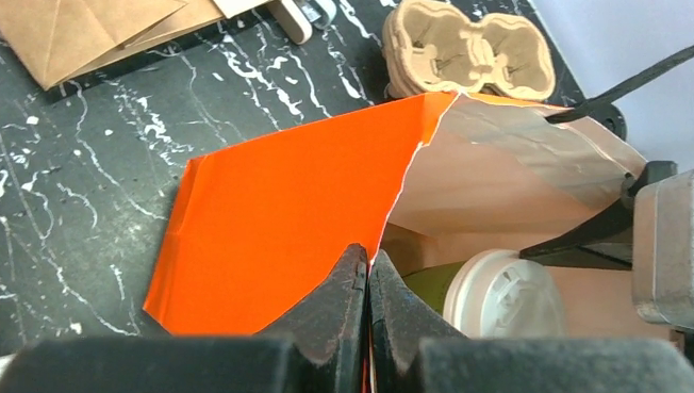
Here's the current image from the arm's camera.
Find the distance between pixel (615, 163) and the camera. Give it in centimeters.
19.0 cm
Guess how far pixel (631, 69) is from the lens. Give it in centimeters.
63.9 cm
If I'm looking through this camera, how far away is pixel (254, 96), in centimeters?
42.8 cm
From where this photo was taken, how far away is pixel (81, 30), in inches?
12.9 in
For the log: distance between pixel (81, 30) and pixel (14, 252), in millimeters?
161 mm
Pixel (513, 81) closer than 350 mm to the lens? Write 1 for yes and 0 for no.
0
